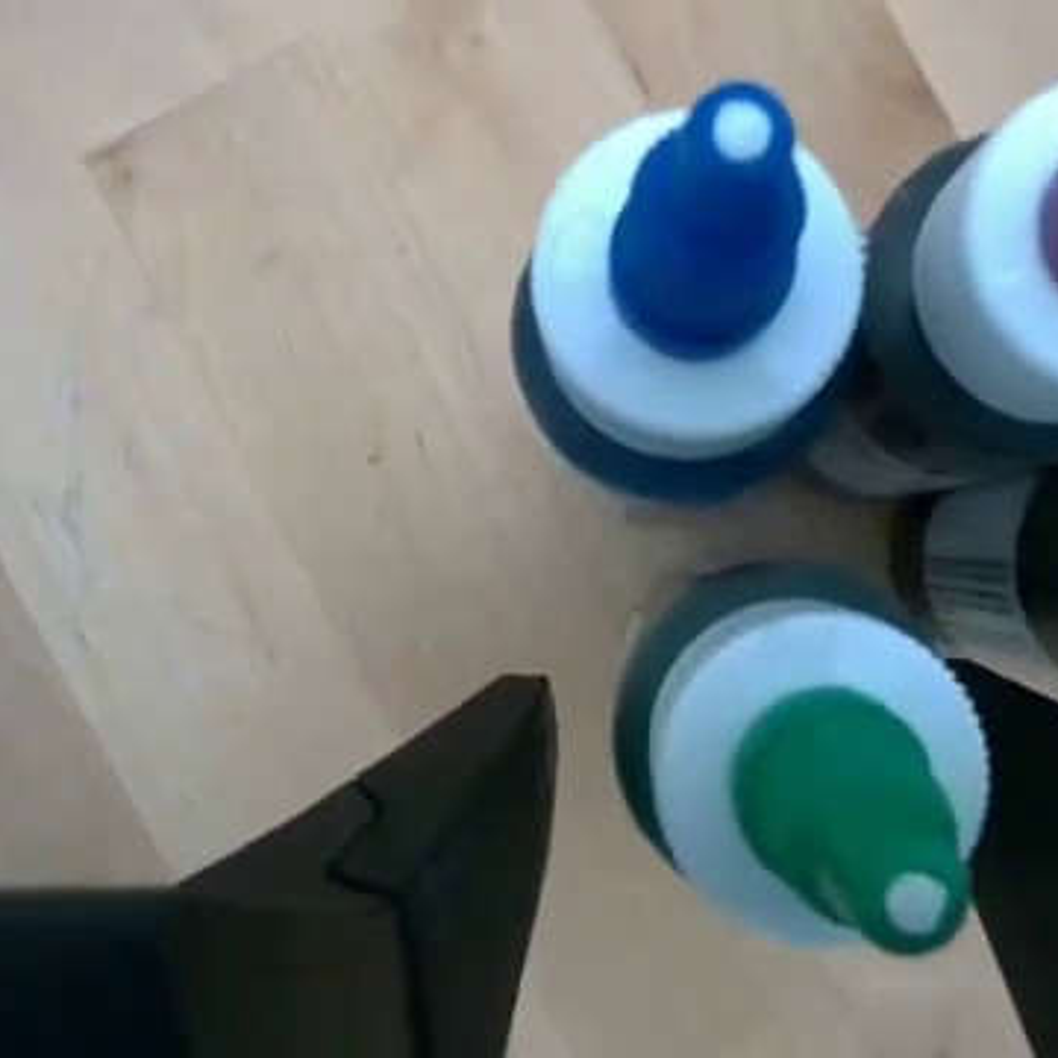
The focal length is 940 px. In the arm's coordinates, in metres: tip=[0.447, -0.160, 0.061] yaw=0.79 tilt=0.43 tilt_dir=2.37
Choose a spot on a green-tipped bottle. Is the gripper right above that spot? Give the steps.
Green-tipped bottle: pixel (812, 771)
Spot straight below the gripper: (750, 693)
Offset right in the picture ≈ 0.001 m
Offset up in the picture ≈ -0.002 m
Picture right, in the arm's axes = (cos(yaw), sin(yaw)) = (cos(0.79), sin(0.79)) = (0.704, 0.710)
Picture up, in the arm's axes = (-sin(yaw), cos(yaw)) = (-0.710, 0.704)
Move = offset right × picture right + offset up × picture up = 0.001 × (0.704, 0.710) + (-0.002) × (-0.710, 0.704) = (0.002, -0.001) m
New position = tip + move = (0.447, -0.160) + (0.002, -0.001) = (0.449, -0.161) m
Distance to move = √(0.002² + (-0.001)²) = 0.002 m
Lined up (within 0.02 m)? 0.002 < 0.02, so yes
